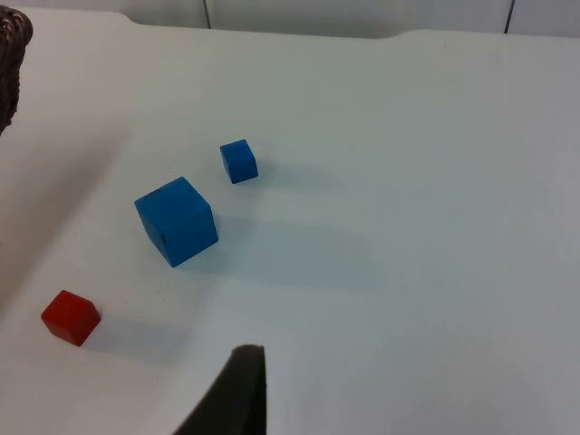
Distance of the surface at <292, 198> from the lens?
21.4 inches.

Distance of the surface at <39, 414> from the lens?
16.3 inches.

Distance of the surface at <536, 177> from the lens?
21.3 inches.

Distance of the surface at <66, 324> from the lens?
17.0 inches.

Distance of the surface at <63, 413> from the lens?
16.3 inches.

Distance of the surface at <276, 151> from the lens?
23.2 inches.

